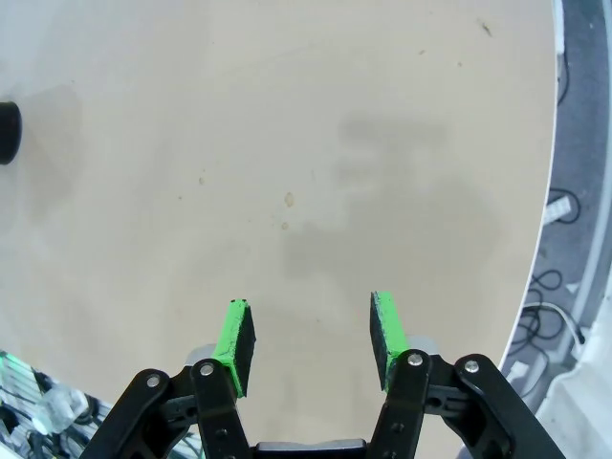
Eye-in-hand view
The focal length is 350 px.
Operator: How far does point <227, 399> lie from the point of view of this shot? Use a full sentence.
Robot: Point <227, 399> is at a depth of 8.8 centimetres.
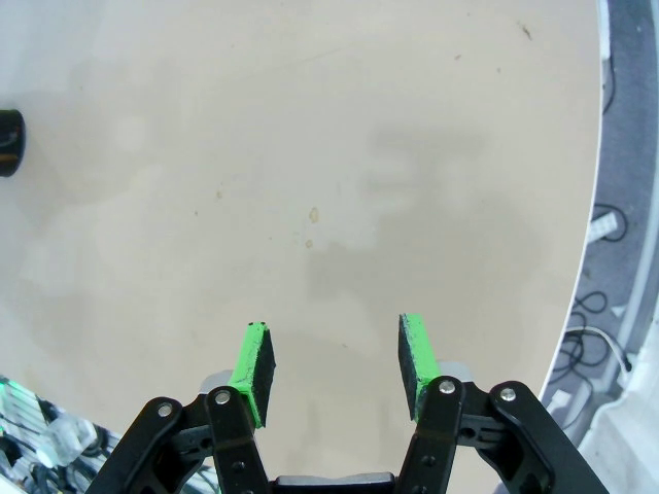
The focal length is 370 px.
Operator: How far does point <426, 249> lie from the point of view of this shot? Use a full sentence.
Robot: Point <426, 249> is at a depth of 28.0 centimetres.
